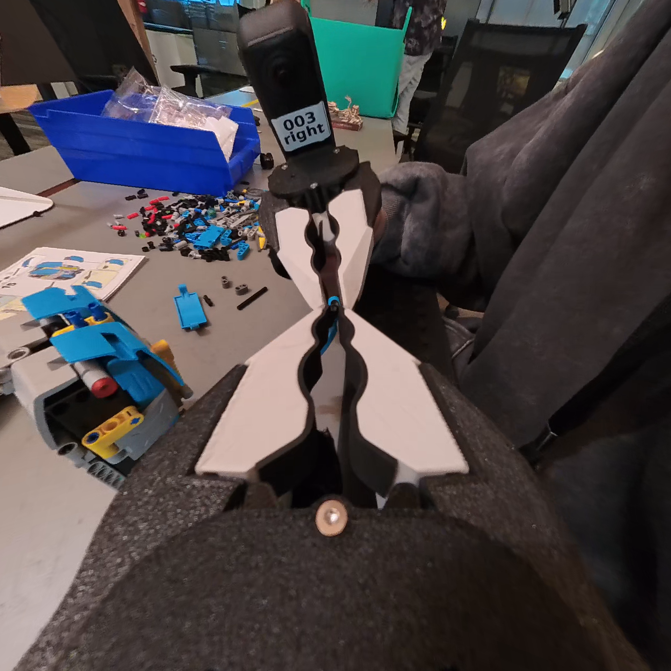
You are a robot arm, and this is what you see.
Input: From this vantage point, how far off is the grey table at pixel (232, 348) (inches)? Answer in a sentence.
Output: The range from the camera to the grey table at pixel (232, 348) is 10.8 in.
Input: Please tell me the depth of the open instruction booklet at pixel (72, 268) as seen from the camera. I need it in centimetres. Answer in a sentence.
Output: The distance from the camera to the open instruction booklet at pixel (72, 268) is 32.6 cm.
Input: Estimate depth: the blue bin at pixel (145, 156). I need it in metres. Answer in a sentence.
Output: The camera sees the blue bin at pixel (145, 156) at a depth of 0.455 m.
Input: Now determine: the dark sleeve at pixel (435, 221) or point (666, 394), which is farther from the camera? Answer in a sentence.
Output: Of the dark sleeve at pixel (435, 221) and point (666, 394), the more remote from the camera is the dark sleeve at pixel (435, 221).
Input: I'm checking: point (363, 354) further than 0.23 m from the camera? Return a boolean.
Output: False
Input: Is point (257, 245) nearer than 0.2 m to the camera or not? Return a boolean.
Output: False
